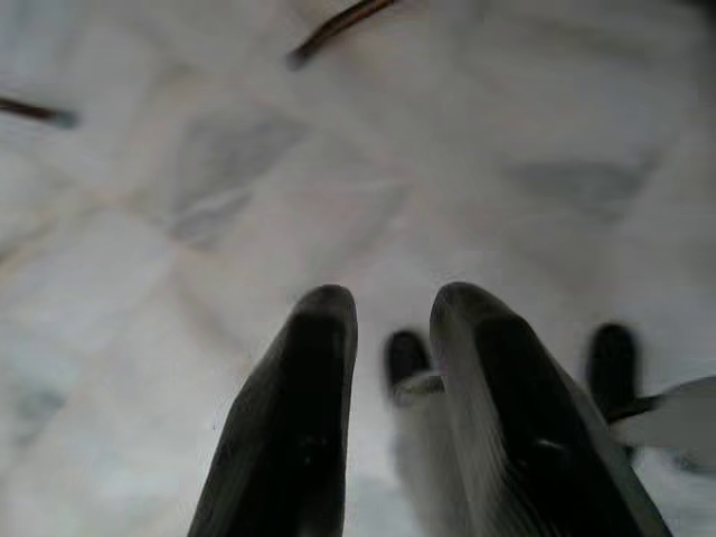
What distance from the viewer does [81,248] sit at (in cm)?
73.6

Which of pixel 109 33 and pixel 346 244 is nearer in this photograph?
pixel 346 244

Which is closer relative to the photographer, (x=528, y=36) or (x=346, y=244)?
(x=346, y=244)

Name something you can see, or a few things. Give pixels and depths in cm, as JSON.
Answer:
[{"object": "pale floor", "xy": [169, 169], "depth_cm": 74.0}]

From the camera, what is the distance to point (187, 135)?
2.450 ft

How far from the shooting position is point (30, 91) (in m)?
0.778

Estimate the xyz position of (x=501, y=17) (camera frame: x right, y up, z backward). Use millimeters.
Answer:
(235, 423, -765)

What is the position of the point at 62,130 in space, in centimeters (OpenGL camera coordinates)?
(-51.0, 23.3, -76.6)

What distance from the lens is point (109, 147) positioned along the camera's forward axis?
75.6cm

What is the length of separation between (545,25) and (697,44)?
26.1 cm

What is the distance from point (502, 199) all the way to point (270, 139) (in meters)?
0.384

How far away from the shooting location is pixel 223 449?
2.49 inches

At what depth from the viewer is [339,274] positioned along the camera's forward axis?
66.9 centimetres

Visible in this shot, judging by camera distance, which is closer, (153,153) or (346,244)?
(346,244)

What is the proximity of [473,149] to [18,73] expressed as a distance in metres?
0.789

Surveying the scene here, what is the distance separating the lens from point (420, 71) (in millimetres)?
747

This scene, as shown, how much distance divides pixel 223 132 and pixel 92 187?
0.237 metres

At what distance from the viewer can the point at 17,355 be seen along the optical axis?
72.3 centimetres
